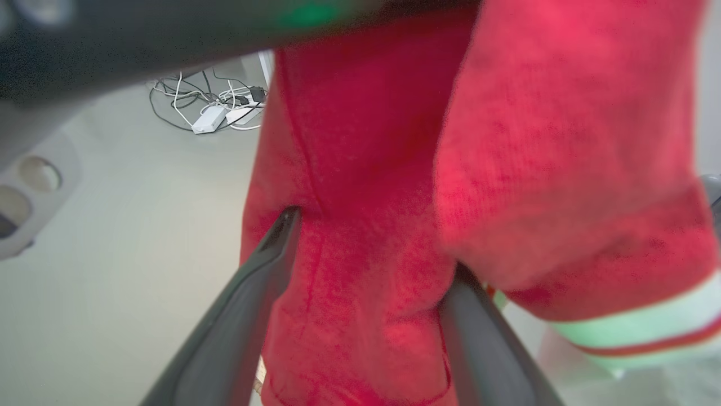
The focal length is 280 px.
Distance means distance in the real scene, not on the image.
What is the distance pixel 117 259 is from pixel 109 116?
1.042 metres

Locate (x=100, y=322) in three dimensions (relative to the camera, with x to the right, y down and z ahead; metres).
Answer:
(-0.558, 0.262, 0.571)

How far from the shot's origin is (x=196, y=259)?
672 millimetres

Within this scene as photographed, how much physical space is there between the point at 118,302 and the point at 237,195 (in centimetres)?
38.0

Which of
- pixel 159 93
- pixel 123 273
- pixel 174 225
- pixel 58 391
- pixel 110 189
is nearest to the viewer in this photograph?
pixel 58 391

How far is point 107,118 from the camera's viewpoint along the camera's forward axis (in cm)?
129.5

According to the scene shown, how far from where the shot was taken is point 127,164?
0.998 meters

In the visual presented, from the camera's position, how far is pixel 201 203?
81.8 centimetres

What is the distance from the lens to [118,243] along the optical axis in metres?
0.726

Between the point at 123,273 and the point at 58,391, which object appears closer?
the point at 58,391

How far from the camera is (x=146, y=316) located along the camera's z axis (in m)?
0.574

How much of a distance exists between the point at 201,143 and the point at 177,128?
0.212 meters

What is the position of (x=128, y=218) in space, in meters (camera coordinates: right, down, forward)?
(-0.676, 0.050, 0.795)

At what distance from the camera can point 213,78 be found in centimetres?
154.0

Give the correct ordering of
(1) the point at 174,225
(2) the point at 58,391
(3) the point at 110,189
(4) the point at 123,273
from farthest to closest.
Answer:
1. (3) the point at 110,189
2. (1) the point at 174,225
3. (4) the point at 123,273
4. (2) the point at 58,391

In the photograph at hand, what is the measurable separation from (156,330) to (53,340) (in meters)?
0.210

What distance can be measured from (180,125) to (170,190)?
0.471 meters

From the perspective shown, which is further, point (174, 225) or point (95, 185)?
point (95, 185)

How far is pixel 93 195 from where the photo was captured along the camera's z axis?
2.884 ft

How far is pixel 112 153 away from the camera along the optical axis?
1.062 m

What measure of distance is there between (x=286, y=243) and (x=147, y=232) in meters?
0.876

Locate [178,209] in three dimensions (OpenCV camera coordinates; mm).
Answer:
(-529, 23, 807)
